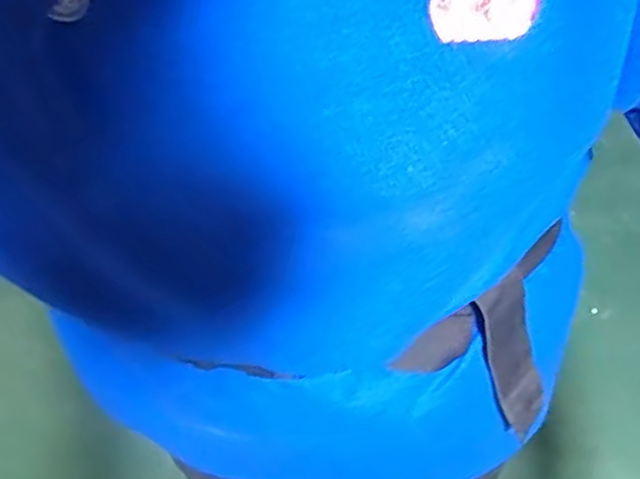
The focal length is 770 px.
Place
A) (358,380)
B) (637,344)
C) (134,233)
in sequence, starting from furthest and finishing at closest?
(637,344)
(358,380)
(134,233)

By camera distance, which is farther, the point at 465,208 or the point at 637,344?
the point at 637,344

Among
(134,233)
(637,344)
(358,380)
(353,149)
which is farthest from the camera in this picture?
(637,344)

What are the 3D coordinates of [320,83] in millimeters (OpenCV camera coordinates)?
(1, -42, 217)

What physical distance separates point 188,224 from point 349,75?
0.074 meters

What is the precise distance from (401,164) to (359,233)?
1.23 inches

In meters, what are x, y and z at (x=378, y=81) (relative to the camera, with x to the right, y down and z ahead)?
(0.017, -0.044, 0.218)

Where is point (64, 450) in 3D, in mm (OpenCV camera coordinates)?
(-434, 364, 1347)

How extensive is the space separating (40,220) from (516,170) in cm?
15.3

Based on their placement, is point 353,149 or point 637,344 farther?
point 637,344

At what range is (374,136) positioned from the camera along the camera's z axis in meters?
0.230

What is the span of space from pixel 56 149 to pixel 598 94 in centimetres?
16.2

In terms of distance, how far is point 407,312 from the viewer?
0.993ft

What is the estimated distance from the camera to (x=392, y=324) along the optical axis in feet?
1.010

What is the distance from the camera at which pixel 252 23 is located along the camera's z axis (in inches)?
8.05

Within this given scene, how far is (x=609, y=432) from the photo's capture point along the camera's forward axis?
4.014 ft

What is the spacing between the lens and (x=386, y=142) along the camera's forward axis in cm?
23.1

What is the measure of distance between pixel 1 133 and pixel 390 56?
0.108 metres

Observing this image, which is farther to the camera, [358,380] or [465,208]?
[358,380]

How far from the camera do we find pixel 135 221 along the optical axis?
0.252 meters

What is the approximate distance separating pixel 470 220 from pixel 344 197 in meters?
0.050

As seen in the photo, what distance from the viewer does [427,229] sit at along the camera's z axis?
26.1 cm

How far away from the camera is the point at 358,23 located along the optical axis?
207mm
